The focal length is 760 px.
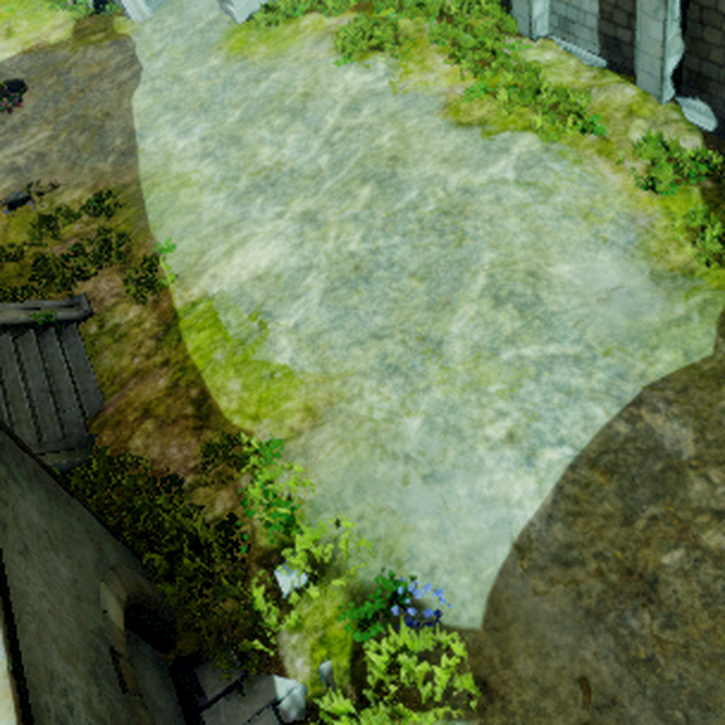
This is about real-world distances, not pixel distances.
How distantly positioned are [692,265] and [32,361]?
36.8 ft

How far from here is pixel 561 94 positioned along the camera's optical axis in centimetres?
1432

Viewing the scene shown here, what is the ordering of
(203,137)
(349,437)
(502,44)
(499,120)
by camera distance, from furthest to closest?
(203,137), (502,44), (499,120), (349,437)

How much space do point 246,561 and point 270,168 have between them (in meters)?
8.80

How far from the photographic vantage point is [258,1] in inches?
796

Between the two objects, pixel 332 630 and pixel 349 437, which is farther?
pixel 349 437

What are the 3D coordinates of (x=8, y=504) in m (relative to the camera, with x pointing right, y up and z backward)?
(-3.22, -1.22, -7.16)

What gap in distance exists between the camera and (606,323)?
1150cm

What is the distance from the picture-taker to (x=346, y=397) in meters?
11.6

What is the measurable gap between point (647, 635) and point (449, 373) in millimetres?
4051

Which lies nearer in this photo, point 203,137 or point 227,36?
point 203,137

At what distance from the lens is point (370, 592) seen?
10.1 meters

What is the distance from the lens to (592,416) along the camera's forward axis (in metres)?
10.6

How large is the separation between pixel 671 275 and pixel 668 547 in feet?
14.2

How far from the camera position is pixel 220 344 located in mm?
12916

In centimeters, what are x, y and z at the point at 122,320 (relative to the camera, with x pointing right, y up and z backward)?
(-457, 88, -1446)

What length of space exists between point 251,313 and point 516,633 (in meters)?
6.53

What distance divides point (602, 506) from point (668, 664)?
5.84 feet

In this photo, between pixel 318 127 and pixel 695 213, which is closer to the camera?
pixel 695 213

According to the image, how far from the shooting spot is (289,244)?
550 inches

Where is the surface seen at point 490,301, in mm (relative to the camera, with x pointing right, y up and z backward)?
(1977, 1026, -11938)

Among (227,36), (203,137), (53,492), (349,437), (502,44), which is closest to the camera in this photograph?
(53,492)

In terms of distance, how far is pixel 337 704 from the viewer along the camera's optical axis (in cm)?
919
